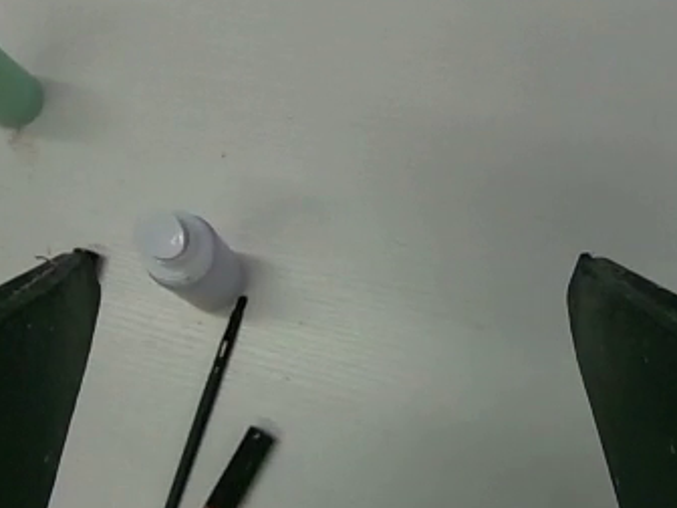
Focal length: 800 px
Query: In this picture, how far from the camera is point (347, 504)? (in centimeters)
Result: 36.3 centimeters
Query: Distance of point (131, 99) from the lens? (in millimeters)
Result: 404 millimeters
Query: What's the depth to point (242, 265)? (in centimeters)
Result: 38.5 centimeters
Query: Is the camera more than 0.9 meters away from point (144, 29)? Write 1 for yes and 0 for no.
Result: 0
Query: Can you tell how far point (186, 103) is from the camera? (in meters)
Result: 0.401 meters
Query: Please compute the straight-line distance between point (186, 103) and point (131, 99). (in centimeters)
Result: 2.9 centimeters
